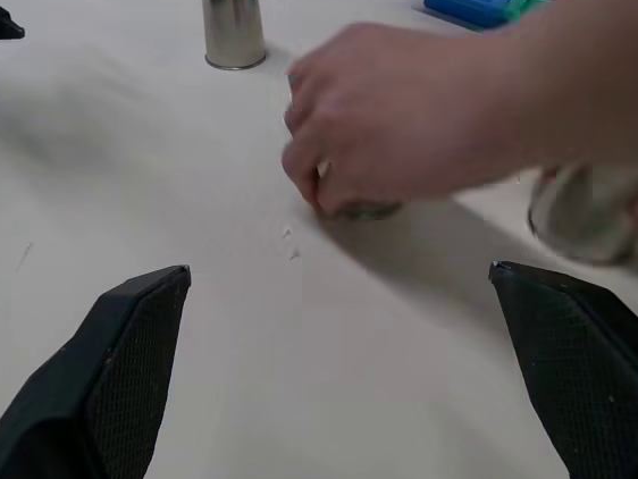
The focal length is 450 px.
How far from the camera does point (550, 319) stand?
0.083 metres

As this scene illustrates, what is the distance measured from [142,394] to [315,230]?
19.6cm

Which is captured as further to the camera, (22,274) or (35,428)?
(22,274)

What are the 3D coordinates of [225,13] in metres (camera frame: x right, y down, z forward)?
(-0.078, -0.189, 0.366)

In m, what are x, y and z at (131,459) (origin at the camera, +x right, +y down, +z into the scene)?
(-0.029, 0.034, 0.067)

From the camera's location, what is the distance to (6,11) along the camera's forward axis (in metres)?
0.238

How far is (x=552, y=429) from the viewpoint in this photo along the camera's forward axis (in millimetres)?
81

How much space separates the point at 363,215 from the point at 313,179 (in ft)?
0.133

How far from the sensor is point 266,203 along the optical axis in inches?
10.89

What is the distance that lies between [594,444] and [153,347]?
7.3 cm

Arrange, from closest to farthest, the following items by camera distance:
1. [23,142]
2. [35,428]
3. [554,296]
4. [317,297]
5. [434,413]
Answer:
[35,428]
[554,296]
[434,413]
[317,297]
[23,142]

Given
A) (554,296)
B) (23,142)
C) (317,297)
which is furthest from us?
(23,142)

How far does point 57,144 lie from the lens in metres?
0.311

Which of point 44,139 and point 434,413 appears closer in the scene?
point 434,413

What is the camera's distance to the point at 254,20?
0.385 m

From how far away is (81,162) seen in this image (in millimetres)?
297

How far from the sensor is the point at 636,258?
0.256m

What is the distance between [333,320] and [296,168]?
83 millimetres

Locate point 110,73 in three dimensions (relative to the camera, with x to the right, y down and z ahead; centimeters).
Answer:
(-18.4, -14.7, 38.3)

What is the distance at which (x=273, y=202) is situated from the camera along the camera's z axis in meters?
0.278

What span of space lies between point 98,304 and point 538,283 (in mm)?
81

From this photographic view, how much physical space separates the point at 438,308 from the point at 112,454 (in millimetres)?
191

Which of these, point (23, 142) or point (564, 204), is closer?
point (564, 204)
